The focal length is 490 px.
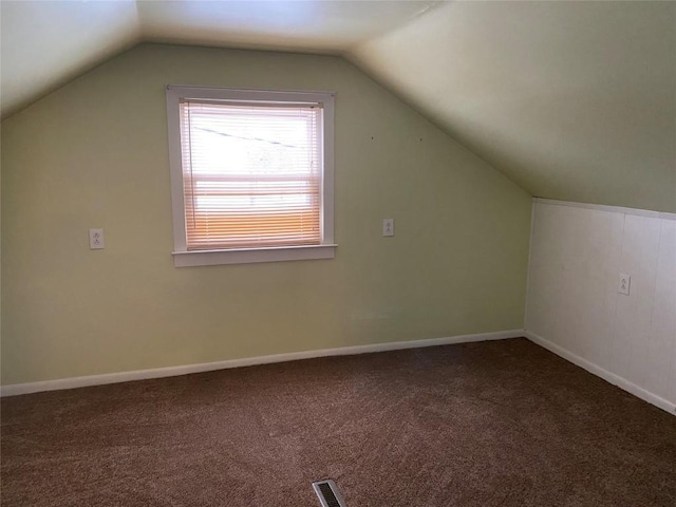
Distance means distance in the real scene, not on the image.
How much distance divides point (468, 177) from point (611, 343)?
1.43 meters

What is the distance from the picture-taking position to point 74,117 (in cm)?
274

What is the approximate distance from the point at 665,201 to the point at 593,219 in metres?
0.62

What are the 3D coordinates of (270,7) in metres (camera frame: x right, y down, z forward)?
(-0.29, -1.05, 2.09)

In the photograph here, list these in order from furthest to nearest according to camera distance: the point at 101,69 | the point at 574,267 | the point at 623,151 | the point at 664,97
the point at 574,267, the point at 101,69, the point at 623,151, the point at 664,97

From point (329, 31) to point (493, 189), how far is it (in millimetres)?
1762

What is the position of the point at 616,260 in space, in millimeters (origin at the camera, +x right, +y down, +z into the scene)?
(1713, 42, 3006)

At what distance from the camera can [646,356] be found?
2807 mm

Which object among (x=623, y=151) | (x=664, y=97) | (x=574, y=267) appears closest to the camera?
(x=664, y=97)

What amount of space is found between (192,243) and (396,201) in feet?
4.59

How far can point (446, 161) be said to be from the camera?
3469 millimetres

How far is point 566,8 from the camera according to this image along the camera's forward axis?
1.59 meters

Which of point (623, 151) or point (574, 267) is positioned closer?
point (623, 151)

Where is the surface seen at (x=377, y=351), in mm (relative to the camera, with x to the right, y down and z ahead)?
(288, 711, 3555)

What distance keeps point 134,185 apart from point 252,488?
1.84 metres

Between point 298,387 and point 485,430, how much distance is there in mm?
1114

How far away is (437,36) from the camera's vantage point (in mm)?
2209

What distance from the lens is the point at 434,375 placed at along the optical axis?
10.4 ft

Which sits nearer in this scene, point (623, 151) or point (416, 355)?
point (623, 151)

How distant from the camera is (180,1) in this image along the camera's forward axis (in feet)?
6.69

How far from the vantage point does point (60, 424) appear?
256 cm

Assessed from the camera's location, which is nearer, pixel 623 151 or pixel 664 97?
pixel 664 97

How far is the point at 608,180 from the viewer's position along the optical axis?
2.70m
